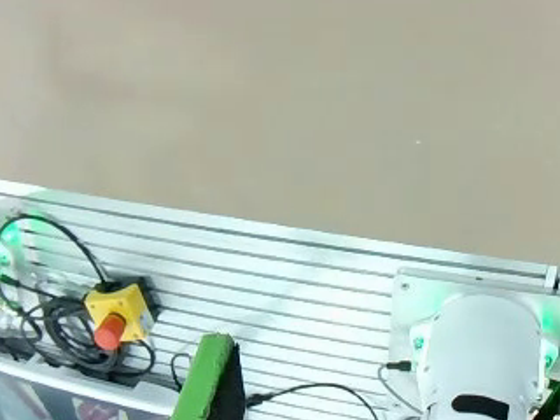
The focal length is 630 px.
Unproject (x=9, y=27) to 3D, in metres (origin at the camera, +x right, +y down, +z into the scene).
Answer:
(-0.291, -0.189, 0.614)

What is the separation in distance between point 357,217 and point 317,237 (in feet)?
0.647

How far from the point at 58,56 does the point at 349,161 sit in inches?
12.38

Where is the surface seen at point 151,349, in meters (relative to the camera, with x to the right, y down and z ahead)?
(-0.209, 0.220, 0.987)

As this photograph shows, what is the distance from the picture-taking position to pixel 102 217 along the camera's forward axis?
2.909ft

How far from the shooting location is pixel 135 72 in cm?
58.8

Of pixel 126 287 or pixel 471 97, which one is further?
pixel 126 287

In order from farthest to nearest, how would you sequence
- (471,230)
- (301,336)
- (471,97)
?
(301,336) → (471,230) → (471,97)

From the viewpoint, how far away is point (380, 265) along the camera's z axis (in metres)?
0.763

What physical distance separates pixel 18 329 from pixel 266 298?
517 mm

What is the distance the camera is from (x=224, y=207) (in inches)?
24.65

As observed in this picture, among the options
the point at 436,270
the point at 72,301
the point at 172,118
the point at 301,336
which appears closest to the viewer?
the point at 172,118

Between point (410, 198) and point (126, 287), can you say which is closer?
point (410, 198)

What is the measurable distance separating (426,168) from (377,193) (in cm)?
5.2

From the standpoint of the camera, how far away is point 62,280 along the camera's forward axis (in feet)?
3.233

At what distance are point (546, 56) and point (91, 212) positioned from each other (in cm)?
65.7

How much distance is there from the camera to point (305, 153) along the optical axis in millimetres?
568

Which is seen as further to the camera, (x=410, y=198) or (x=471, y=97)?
(x=410, y=198)

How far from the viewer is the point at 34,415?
1114 millimetres

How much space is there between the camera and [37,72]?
629mm

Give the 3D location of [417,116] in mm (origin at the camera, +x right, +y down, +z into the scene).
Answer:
(113, -78, 514)

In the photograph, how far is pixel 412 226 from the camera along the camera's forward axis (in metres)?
0.566

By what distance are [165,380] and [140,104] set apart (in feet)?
1.854
